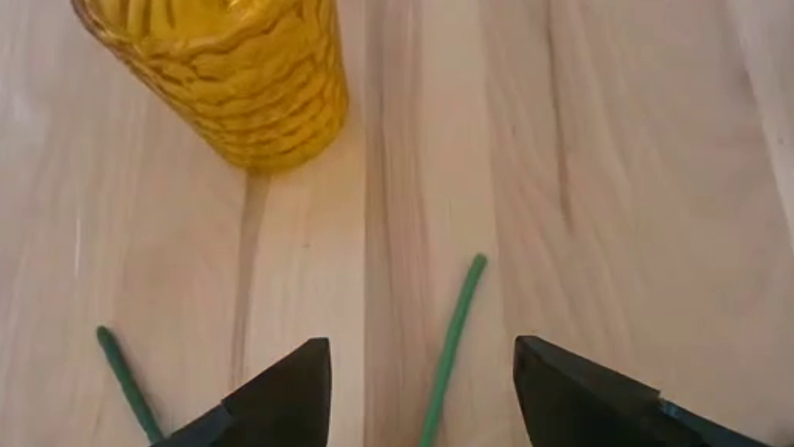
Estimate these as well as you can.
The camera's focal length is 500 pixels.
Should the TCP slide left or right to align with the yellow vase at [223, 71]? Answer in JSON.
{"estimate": "left"}
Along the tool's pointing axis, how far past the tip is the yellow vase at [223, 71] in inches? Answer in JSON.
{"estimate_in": 1.9}
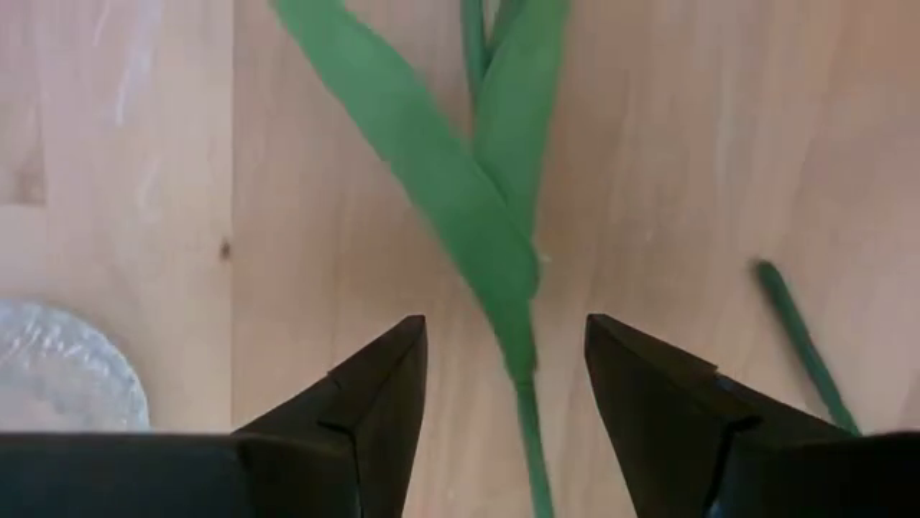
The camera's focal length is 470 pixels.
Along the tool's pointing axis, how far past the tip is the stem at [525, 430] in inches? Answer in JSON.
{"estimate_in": 0.3}
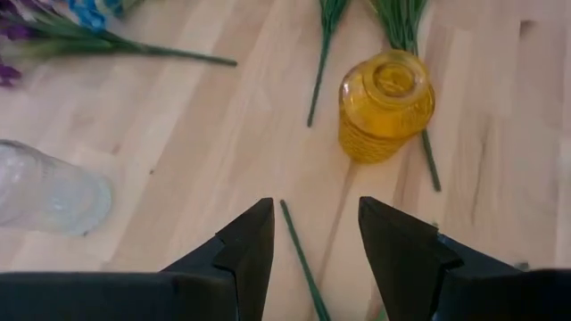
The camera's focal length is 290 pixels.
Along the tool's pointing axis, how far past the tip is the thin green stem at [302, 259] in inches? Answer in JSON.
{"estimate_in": 4.5}
